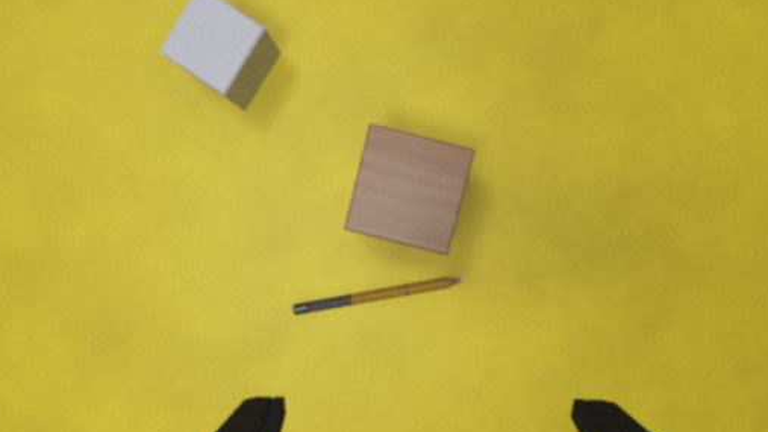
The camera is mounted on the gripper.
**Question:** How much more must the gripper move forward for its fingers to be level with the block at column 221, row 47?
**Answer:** Approximately 18.6 cm.

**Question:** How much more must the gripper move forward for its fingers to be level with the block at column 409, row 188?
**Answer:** Approximately 14.9 cm.

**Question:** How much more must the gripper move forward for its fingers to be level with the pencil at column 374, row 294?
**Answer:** Approximately 17.4 cm.

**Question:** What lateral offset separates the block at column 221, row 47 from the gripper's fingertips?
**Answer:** Best guess: 9.3 cm left.

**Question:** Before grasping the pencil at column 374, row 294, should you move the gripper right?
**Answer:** No

